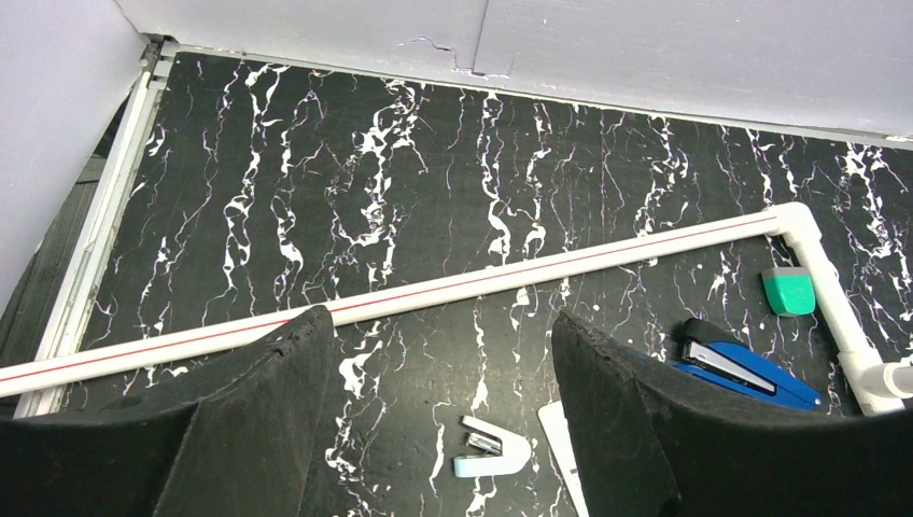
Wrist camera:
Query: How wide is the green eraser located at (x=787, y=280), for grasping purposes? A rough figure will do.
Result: 5 cm
